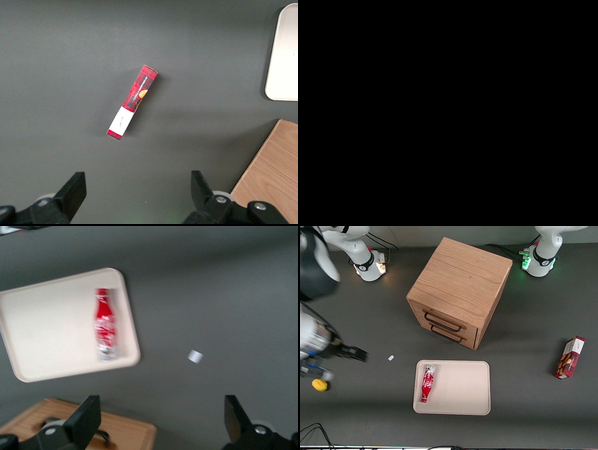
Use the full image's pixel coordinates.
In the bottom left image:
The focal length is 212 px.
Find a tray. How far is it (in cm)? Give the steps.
Position in the image: (50, 332)
Edge pixels: (55, 279), (77, 374)
Size in pixels = √((77 − 55)² + (374 − 279)²) = 98 px
Actual size ≈ 27.1 cm
Distance from the camera = focal length × actual size ÷ size in pixels = 212 × 27.1 ÷ 98 = 58.6 cm
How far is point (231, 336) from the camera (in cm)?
56.2
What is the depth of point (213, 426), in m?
0.597
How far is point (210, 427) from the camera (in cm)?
59.8
